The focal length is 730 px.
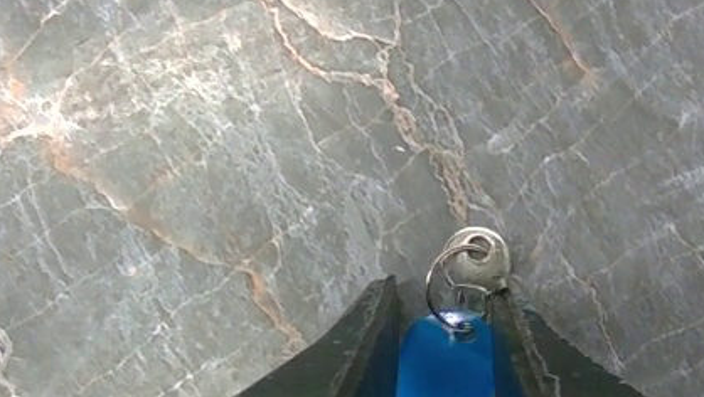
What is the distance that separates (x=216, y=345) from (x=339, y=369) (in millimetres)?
67

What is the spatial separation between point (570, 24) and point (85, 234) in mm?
112

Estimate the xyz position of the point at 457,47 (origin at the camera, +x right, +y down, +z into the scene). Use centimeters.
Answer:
(2.3, -3.2, 15.6)

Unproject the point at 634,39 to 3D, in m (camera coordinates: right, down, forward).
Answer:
(0.062, -0.035, 0.154)

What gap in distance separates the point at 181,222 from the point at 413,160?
0.050 metres

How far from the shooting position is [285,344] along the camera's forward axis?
156 mm

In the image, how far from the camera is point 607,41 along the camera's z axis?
15.4cm

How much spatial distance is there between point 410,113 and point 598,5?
0.157 feet

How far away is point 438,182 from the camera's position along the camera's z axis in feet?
0.510

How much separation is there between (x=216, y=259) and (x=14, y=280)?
4.1 centimetres

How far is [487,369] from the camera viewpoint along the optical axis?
0.484ft

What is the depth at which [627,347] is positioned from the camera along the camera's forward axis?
0.153 m

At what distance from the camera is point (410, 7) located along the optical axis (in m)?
0.156

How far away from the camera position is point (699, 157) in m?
0.153

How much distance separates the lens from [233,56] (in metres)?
0.158

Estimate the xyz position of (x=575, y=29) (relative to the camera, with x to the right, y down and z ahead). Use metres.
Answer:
(0.049, -0.037, 0.155)

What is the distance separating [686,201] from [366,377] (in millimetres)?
94

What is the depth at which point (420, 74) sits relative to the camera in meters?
0.156
